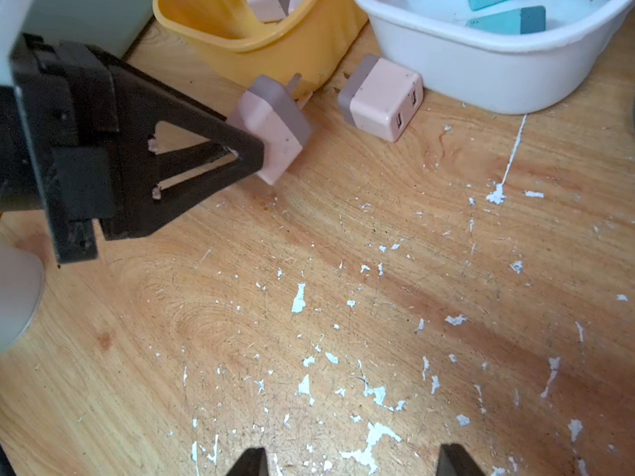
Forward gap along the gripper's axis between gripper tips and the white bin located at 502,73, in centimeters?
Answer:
About 14.2 cm.
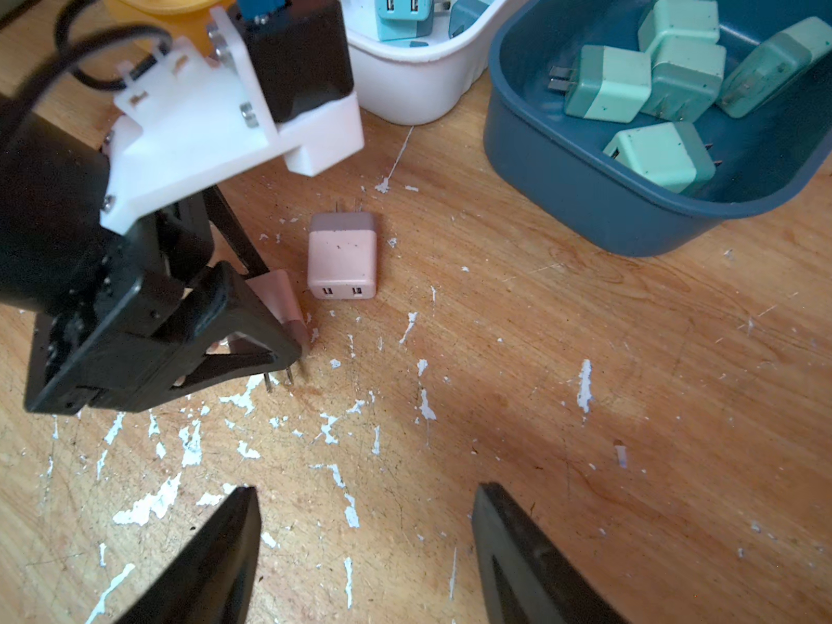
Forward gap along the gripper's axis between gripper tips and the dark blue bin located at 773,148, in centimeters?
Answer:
About 16.0 cm.
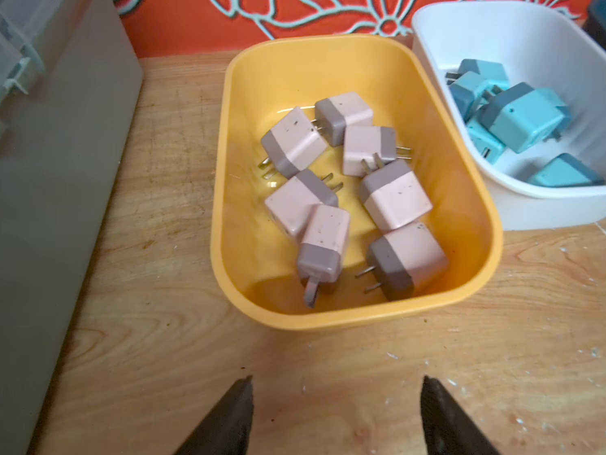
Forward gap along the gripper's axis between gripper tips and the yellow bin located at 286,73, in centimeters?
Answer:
About 24.3 cm.
